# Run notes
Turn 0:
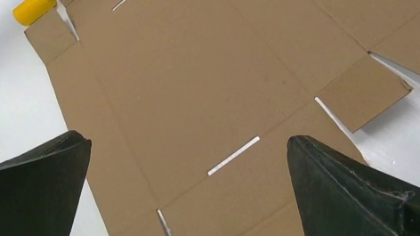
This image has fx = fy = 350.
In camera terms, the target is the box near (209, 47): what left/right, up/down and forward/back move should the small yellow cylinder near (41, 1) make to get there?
Right: 23.0 cm, then down: 8.0 cm, then back: 10.9 cm
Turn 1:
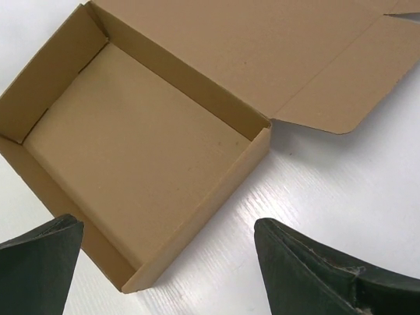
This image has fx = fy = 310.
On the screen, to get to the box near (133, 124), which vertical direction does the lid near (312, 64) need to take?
Down
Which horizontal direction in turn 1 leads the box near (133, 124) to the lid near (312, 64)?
Right
